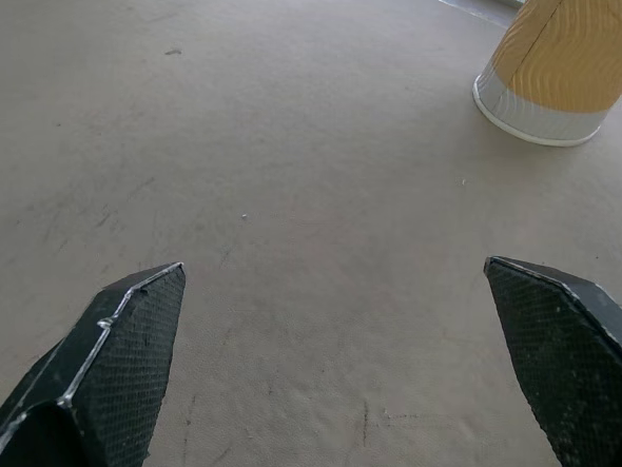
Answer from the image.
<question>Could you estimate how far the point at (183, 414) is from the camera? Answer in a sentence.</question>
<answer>I'd say 12 cm.</answer>
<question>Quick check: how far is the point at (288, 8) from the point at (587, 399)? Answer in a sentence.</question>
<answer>The distance is about 25 cm.</answer>
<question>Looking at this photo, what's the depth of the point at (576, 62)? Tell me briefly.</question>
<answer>Somewhere near 19 cm.</answer>
